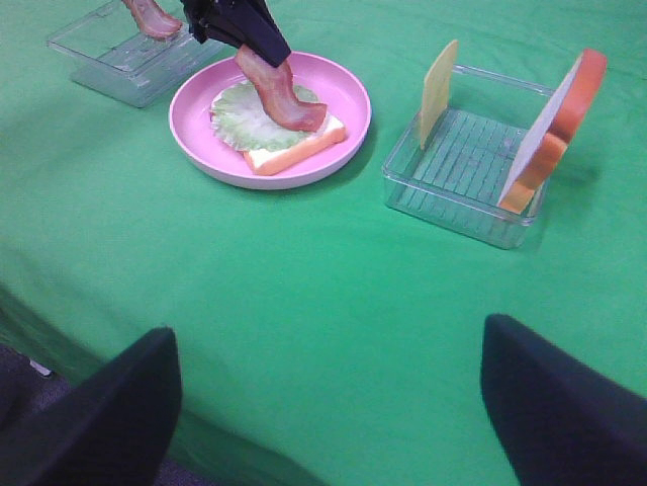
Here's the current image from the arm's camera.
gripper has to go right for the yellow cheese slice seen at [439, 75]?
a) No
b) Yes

b) Yes

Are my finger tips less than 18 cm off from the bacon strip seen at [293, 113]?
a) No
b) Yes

a) No

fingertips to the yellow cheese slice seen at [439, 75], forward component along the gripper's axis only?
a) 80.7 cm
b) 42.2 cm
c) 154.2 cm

b) 42.2 cm

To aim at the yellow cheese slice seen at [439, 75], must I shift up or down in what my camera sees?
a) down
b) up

b) up

